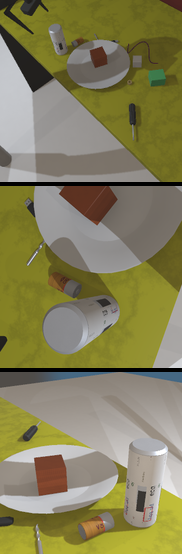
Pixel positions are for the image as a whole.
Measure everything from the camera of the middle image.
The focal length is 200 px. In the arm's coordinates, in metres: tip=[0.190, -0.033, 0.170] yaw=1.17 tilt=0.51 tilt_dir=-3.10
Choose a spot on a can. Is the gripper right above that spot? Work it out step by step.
Can: at (79, 322)
Where the gripper would land: (150, 299)
Offset right in the image ≈ -0.057 m
Offset up in the image ≈ -0.013 m
Image right, in the arm's axes = (cos(yaw), sin(yaw)) = (cos(1.17), sin(1.17)) = (0.390, 0.921)
Image up, in the arm's axes = (-sin(yaw), cos(yaw)) = (-0.921, 0.390)
Move = offset right × image right + offset up × image up = -0.057 × (0.390, 0.921) + (-0.013) × (-0.921, 0.390) = (-0.010, -0.058) m
Target = tip + move = (0.190, -0.033) + (-0.010, -0.058) = (0.180, -0.091) m
Distance to move = √((-0.010)² + (-0.058)²) = 0.059 m
Lined up (within 0.02 m)? 0.059 ≥ 0.02, so no
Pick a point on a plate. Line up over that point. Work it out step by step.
Plate: at (118, 230)
Where the gripper would land: (150, 299)
Offset right in the image ≈ -0.053 m
Offset up in the image ≈ 0.109 m
Image right, in the arm's axes = (cos(yaw), sin(yaw)) = (cos(1.17), sin(1.17)) = (0.390, 0.921)
Image up, in the arm's axes = (-sin(yaw), cos(yaw)) = (-0.921, 0.390)
Move = offset right × image right + offset up × image up = -0.053 × (0.390, 0.921) + 0.109 × (-0.921, 0.390) = (-0.121, -0.006) m
Target = tip + move = (0.190, -0.033) + (-0.121, -0.006) = (0.069, -0.039) m
Distance to move = √((-0.121)² + (-0.006)²) = 0.121 m
Lined up before the move (within 0.02 m)? 0.121 ≥ 0.02, so no
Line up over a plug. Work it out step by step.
Plug: at (30, 206)
Where the gripper would land: (150, 299)
Offset right in the image ≈ -0.216 m
Offset up in the image ≈ 0.161 m
Image right, in the arm's axes = (cos(yaw), sin(yaw)) = (cos(1.17), sin(1.17)) = (0.390, 0.921)
Image up, in the arm's axes = (-sin(yaw), cos(yaw)) = (-0.921, 0.390)
Move = offset right × image right + offset up × image up = -0.216 × (0.390, 0.921) + 0.161 × (-0.921, 0.390) = (-0.233, -0.136) m
Target = tip + move = (0.190, -0.033) + (-0.233, -0.136) = (-0.043, -0.169) m
Distance to move = √((-0.233)² + (-0.136)²) = 0.270 m
Lined up before the move (within 0.02 m)? 0.270 ≥ 0.02, so no
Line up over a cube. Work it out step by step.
Cube: at (90, 200)
Where the gripper would land: (150, 299)
Offset right in the image ≈ -0.079 m
Offset up in the image ≈ 0.140 m
Image right, in the arm's axes = (cos(yaw), sin(yaw)) = (cos(1.17), sin(1.17)) = (0.390, 0.921)
Image up, in the arm's axes = (-sin(yaw), cos(yaw)) = (-0.921, 0.390)
Move = offset right × image right + offset up × image up = -0.079 × (0.390, 0.921) + 0.140 × (-0.921, 0.390) = (-0.160, -0.018) m
Target = tip + move = (0.190, -0.033) + (-0.160, -0.018) = (0.030, -0.051) m
Distance to move = √((-0.160)² + (-0.018)²) = 0.161 m
Lined up before the move (within 0.02 m)? 0.161 ≥ 0.02, so no
